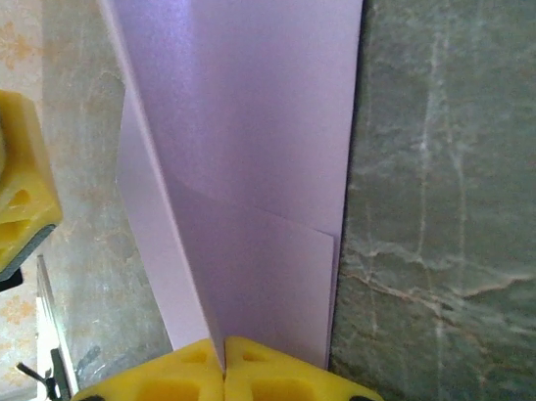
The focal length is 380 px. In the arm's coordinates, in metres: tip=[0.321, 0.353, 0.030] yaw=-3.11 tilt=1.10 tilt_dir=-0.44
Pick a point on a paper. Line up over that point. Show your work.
Paper: at (252, 146)
Where the gripper would land: (265, 346)
Error right in the image: about -0.001 m
Error up in the image: about 0.052 m
Image right, in the arm's axes = (cos(yaw), sin(yaw)) = (cos(-3.11), sin(-3.11)) = (-1.000, -0.032)
Image up, in the arm's axes = (-sin(yaw), cos(yaw)) = (0.032, -1.000)
Move = error right * image right + error up * image up = -0.001 * (-1.000, -0.032) + 0.052 * (0.032, -1.000) = (0.003, -0.052) m
New position = tip + move = (0.321, 0.353) + (0.003, -0.052) = (0.324, 0.301) m
Length of the move = sqrt(0.003^2 + (-0.052)^2) = 0.052 m
Lined up to begin with (within 0.02 m)? 0.052 >= 0.02, so no
